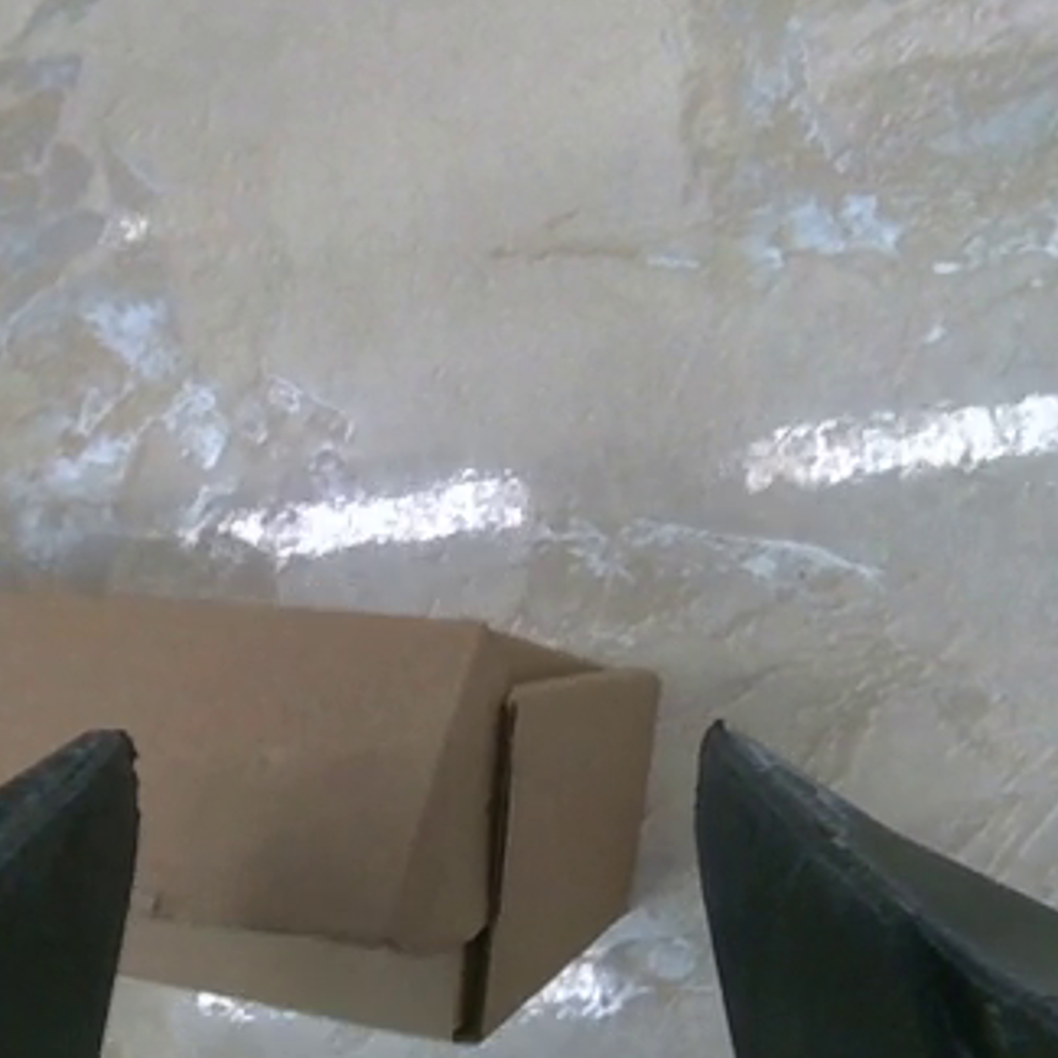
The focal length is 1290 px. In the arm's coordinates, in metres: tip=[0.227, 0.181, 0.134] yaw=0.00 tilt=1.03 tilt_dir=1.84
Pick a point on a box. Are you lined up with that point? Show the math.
Box: pixel (11, 714)
Going straight down, the gripper lands at: (479, 756)
Offset right in the picture ~ -0.073 m
Offset up in the picture ~ 0.006 m
Picture right, in the arm's axes = (cos(yaw), sin(yaw)) = (cos(0.00), sin(0.00)) = (1.000, 0.000)
Picture up, in the arm's axes = (-sin(yaw), cos(yaw)) = (0.000, 1.000)
Move = offset right * picture right + offset up * picture up = -0.073 * (1.000, 0.000) + 0.006 * (0.000, 1.000) = (-0.073, 0.006) m
Goal = tip + move = (0.227, 0.181) + (-0.073, 0.006) = (0.154, 0.187) m
Distance to move = sqrt((-0.073)**2 + 0.006**2) = 0.073 m
Lined up (within 0.02 m)? 0.073 >= 0.02, so no
